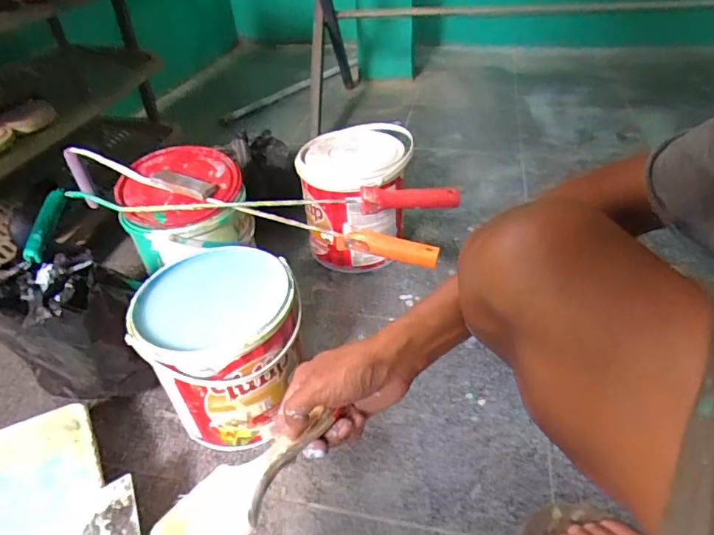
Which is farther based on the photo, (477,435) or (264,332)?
(477,435)

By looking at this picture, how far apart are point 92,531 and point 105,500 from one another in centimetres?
2.9

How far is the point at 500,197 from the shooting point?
41.32 inches

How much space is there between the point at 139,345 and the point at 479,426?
0.417 metres

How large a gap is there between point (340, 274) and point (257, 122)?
2.942 ft

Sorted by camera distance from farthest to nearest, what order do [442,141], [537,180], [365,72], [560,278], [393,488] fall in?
[365,72], [442,141], [537,180], [393,488], [560,278]

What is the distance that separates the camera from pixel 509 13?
1270 millimetres

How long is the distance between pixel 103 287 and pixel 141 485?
0.248m

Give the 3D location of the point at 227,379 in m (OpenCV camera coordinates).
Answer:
(-0.138, 0.119, 0.507)

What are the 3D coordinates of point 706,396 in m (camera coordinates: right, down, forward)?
(0.183, 0.068, 0.249)

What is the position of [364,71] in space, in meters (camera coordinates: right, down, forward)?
(0.024, -0.678, 1.644)

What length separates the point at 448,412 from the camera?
0.624m

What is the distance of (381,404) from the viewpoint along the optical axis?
0.389 m

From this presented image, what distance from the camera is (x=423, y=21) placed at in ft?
4.408

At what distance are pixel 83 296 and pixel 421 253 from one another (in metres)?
0.415

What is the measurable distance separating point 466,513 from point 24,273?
2.126 feet

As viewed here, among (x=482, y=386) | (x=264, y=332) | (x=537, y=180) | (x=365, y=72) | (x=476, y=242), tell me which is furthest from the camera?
(x=365, y=72)

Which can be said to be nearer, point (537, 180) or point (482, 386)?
point (482, 386)

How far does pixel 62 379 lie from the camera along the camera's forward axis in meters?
0.616

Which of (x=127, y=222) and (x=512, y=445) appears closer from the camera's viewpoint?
(x=512, y=445)

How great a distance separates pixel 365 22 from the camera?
1.305 meters

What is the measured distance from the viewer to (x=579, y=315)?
0.259 m

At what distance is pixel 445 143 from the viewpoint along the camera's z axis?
1.234 m
